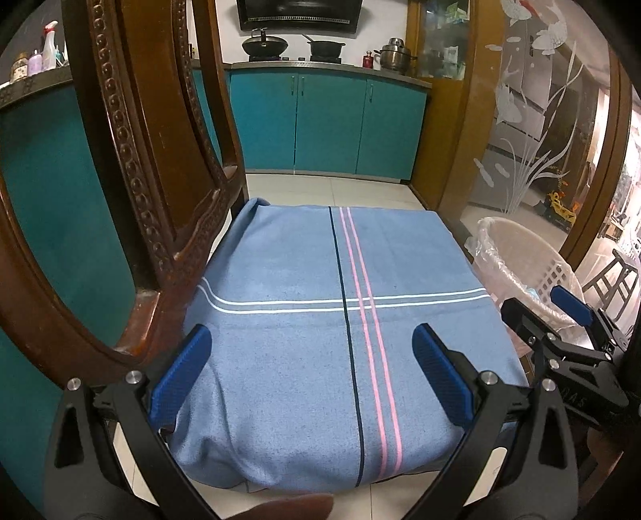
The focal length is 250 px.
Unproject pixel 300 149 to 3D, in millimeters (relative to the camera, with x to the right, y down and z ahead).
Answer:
(-67, -718, 1524)

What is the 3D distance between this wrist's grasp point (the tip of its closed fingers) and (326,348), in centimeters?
13.3

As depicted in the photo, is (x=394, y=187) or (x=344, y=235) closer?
(x=344, y=235)

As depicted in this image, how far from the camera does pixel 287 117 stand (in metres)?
1.375

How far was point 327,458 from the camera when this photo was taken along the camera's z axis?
0.158m

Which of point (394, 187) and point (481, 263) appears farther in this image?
point (394, 187)

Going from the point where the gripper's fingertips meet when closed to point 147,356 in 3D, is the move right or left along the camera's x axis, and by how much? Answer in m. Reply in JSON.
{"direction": "left", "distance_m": 0.114}

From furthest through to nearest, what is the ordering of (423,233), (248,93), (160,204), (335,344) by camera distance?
(248,93)
(423,233)
(335,344)
(160,204)

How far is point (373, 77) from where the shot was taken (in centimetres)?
118.8

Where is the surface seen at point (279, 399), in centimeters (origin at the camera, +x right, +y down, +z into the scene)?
(-2.9, 13.3, 20.1)

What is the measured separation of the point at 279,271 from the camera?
334mm

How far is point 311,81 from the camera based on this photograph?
47.91 inches

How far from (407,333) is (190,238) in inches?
10.22

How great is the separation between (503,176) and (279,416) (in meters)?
1.094

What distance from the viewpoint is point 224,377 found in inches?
8.41

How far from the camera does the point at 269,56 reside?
1.235 metres

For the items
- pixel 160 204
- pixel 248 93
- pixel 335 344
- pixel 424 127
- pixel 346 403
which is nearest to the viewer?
pixel 160 204

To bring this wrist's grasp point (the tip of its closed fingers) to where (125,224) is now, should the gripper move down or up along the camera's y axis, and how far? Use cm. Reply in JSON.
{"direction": "up", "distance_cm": 5.9}

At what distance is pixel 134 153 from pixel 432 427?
348mm

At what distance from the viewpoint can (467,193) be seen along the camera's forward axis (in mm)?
1020

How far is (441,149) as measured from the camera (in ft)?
4.011

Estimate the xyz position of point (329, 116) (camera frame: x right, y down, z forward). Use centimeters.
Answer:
(11.6, -89.2, 137.3)

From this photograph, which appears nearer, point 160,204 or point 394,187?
point 160,204

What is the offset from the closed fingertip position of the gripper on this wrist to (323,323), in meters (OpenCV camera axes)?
(0.015, 0.041, 0.141)

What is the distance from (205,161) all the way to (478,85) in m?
1.280

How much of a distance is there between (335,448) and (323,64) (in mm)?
1637

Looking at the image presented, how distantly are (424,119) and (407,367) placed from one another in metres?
1.709
